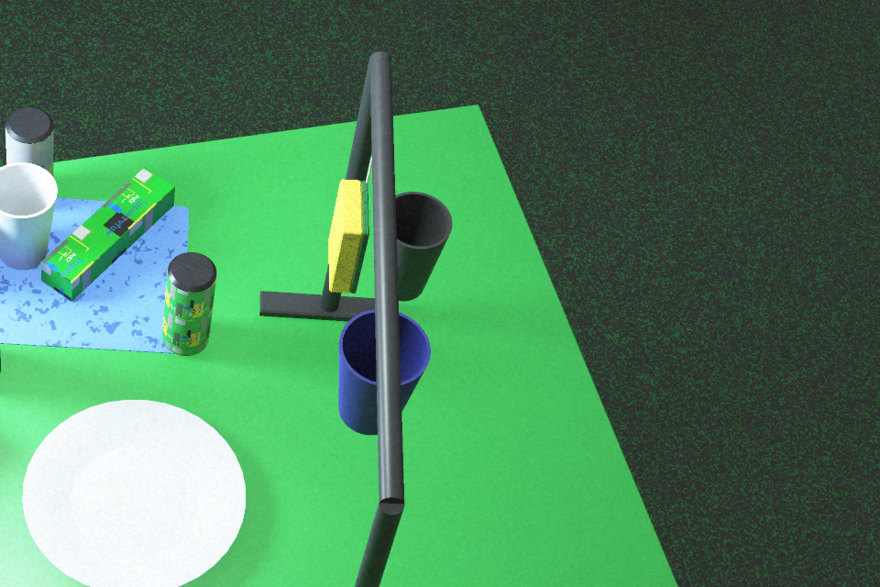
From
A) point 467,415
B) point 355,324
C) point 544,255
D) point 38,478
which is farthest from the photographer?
point 544,255

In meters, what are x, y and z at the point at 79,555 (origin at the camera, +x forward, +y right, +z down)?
(1.930, -0.374, 0.272)

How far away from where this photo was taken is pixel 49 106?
320.7 cm

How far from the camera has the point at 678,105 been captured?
11.344ft

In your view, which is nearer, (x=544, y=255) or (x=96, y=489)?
(x=96, y=489)

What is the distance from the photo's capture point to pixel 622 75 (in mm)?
3477

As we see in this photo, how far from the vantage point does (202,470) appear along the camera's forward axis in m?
2.02

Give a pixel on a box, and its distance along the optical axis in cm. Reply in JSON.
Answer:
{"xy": [107, 234], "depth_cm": 213.5}

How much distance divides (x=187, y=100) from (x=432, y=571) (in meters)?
1.48

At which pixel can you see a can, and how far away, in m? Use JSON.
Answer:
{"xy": [189, 304], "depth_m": 2.016}

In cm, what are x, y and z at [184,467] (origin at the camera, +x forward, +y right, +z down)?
(201.9, -27.7, 18.8)

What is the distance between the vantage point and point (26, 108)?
2.10 metres

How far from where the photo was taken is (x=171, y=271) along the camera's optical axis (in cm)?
200.4

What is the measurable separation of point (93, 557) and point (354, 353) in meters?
0.43

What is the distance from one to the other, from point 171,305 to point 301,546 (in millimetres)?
297

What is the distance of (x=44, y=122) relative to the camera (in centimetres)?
209.1

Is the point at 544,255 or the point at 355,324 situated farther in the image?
the point at 544,255

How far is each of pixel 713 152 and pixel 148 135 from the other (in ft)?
3.36

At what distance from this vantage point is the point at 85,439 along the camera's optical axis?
201.0cm
